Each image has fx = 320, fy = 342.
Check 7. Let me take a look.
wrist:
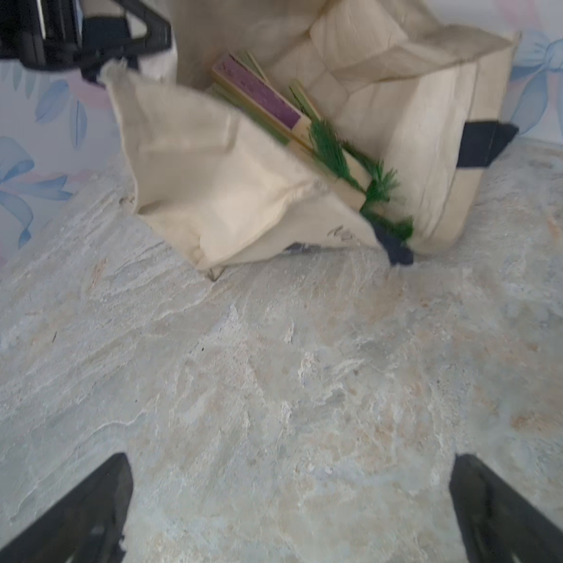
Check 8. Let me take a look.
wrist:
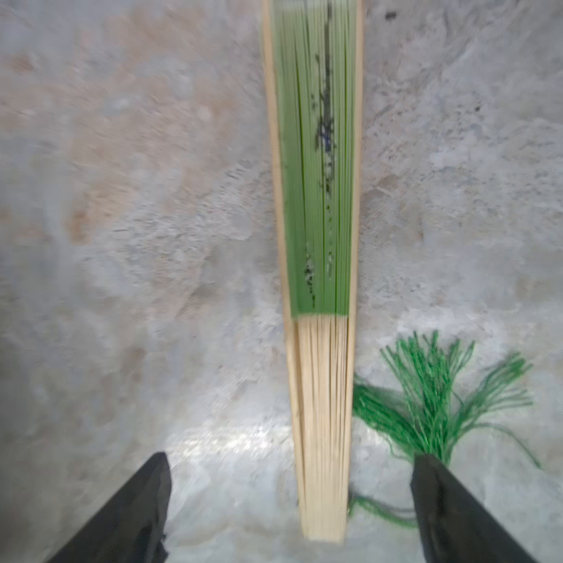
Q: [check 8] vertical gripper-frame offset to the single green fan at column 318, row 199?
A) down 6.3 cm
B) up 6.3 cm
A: B
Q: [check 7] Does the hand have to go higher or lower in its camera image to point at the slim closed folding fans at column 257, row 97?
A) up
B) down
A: A
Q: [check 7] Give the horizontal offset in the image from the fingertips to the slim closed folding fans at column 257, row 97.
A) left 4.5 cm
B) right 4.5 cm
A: A
